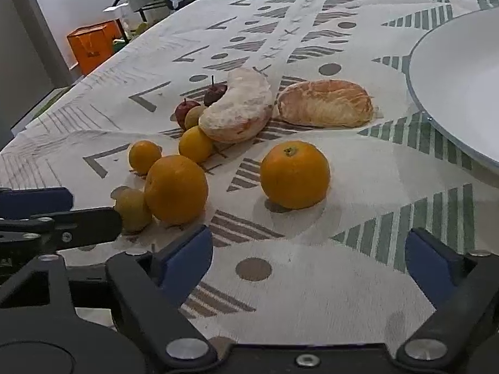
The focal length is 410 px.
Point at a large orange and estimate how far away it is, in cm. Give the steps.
Location: (294, 169)
Endpoints: (260, 175), (330, 175)
Size in pixels = 330 − 260 = 70 px
Real size ≈ 3.8 cm
Depth = focal length × real size ÷ size in pixels = 410 × 3.8 ÷ 70 = 22.3 cm
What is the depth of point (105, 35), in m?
2.21
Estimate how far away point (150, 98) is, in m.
0.37
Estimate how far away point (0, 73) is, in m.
2.09
